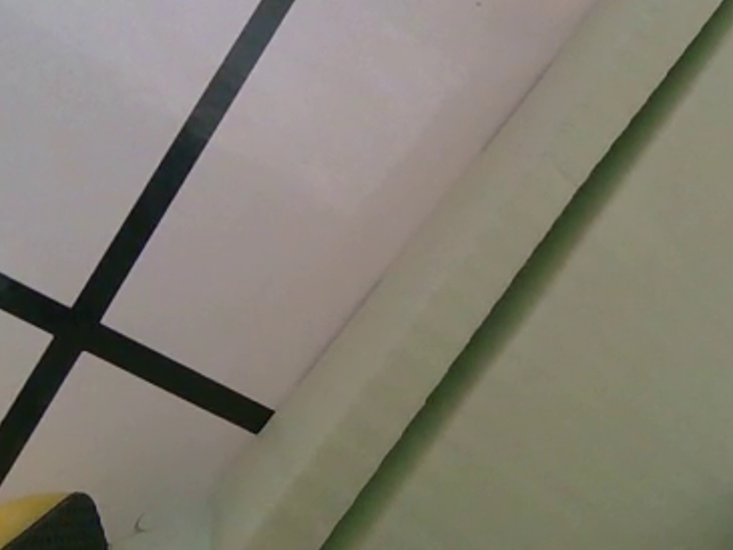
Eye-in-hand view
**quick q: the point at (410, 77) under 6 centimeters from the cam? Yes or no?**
no

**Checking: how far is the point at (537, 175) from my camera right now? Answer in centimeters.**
8.8

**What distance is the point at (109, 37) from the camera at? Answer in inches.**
4.3

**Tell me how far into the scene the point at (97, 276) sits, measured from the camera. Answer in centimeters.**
10.8

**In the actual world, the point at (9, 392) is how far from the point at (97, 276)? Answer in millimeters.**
18

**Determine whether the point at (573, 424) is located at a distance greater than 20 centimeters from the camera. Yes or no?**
no

